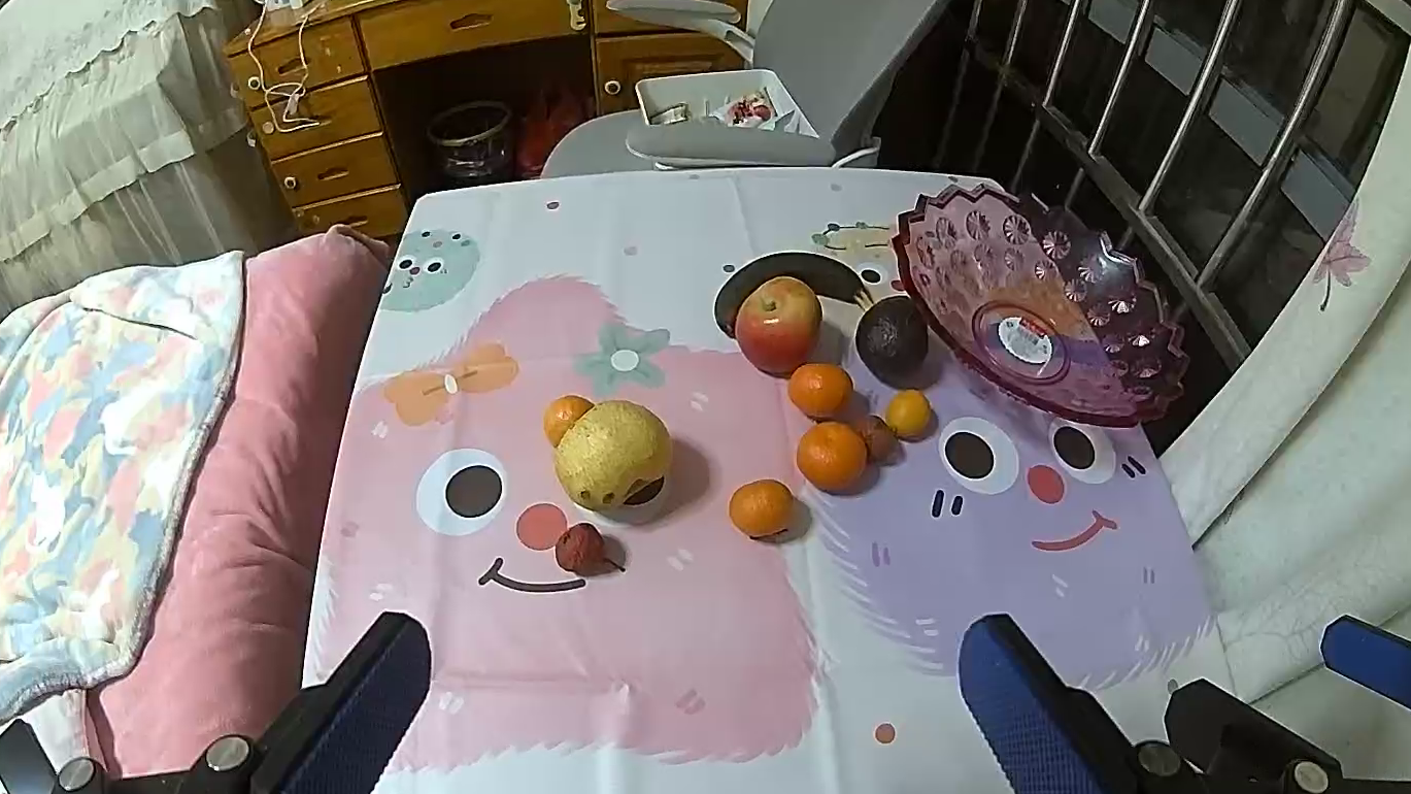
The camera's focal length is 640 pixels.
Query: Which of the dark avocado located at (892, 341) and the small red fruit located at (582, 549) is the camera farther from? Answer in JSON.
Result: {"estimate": "dark avocado"}
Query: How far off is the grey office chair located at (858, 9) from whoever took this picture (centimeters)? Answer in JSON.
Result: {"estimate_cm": 67.6}
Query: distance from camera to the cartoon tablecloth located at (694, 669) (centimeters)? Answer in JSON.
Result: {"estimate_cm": 35.7}
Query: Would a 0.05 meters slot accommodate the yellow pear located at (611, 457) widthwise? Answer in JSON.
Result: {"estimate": false}
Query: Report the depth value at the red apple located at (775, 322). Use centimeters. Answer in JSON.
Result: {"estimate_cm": 44.0}
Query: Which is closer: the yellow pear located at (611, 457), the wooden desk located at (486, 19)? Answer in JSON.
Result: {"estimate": "yellow pear"}
